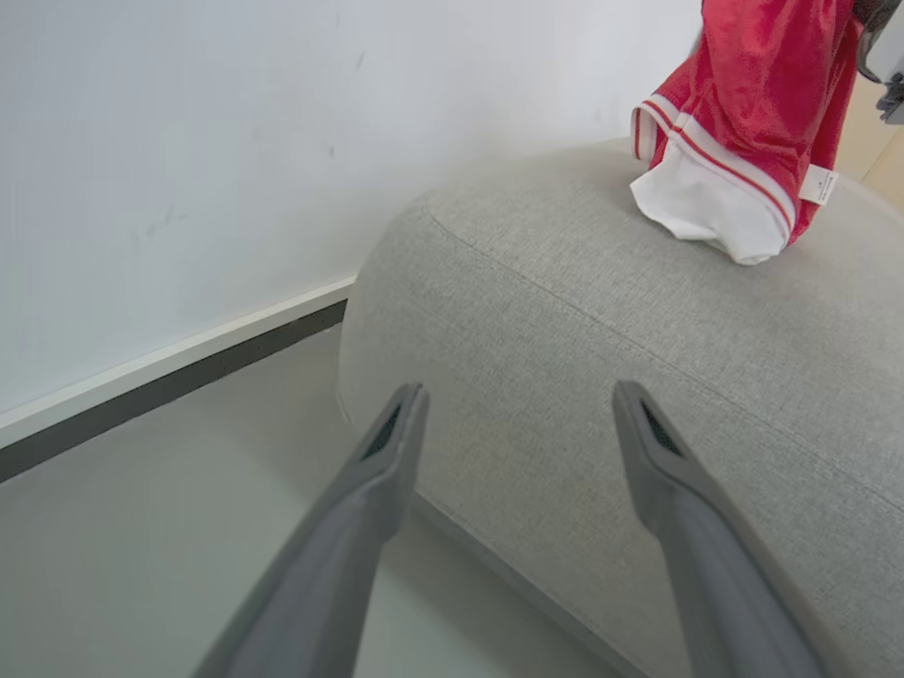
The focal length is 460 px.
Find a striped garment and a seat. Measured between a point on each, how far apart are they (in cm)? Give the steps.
Striped garment: at (734, 113), depth: about 28.8 cm
Seat: at (659, 311), depth: about 29.0 cm
Gap in the image plane: about 13.6 cm
Depth gap = 29.0 - 28.8 = 0.2 cm
Distance = sqrt(gap in the image plane^2 + depth gap^2) = sqrt(13.6^2 + 0.2^2) = 13.6 cm
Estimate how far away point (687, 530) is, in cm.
6.9
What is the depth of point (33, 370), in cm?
38.2
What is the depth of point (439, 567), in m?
0.472
